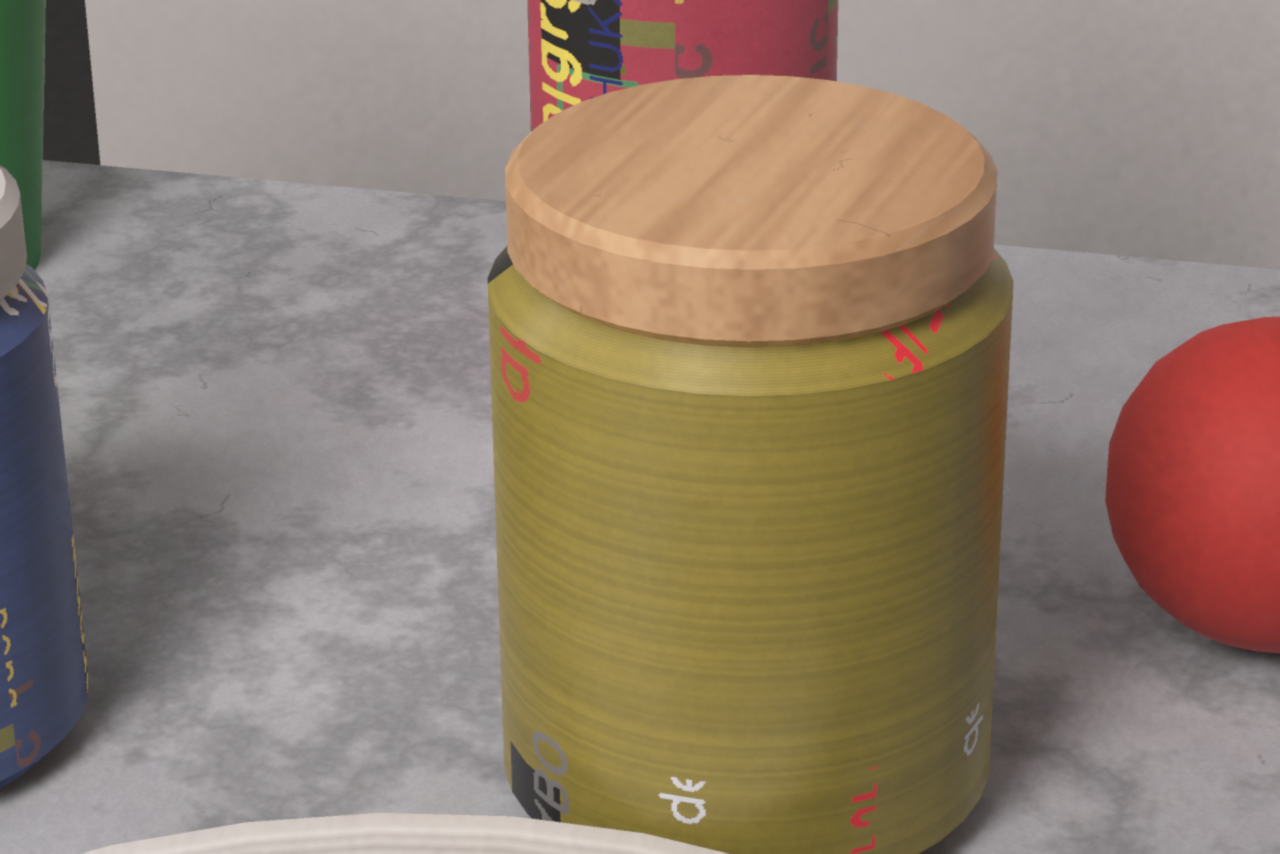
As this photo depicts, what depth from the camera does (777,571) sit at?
1.468ft

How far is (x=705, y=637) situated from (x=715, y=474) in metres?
0.027

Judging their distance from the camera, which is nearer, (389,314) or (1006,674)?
(1006,674)

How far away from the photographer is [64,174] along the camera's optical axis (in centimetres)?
75.0

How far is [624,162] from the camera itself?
45.9 cm

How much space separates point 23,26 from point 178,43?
0.438m

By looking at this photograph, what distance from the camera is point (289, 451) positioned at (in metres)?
0.618

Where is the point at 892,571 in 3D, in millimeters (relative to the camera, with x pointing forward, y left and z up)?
(454, -37, -21)

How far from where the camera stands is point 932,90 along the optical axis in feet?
3.400

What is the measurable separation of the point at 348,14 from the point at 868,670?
0.657 metres

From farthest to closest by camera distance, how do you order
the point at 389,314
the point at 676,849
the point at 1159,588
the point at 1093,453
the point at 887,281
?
the point at 389,314, the point at 1093,453, the point at 1159,588, the point at 676,849, the point at 887,281

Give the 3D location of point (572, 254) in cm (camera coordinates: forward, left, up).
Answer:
(44.0, 1.0, 2.5)

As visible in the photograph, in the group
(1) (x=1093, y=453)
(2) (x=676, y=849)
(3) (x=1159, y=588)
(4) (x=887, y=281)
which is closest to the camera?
(4) (x=887, y=281)

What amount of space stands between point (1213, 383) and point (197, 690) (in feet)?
0.599

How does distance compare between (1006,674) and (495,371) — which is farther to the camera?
(1006,674)

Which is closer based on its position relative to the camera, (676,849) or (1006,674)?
(676,849)

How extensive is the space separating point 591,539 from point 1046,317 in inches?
9.47

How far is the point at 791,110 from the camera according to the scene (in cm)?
47.8

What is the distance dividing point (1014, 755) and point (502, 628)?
3.62 inches

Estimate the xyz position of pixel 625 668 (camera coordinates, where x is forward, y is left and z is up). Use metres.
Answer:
(0.461, 0.002, -0.036)

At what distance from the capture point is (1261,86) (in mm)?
1008

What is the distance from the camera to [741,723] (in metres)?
0.459

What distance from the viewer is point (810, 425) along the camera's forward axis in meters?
0.437
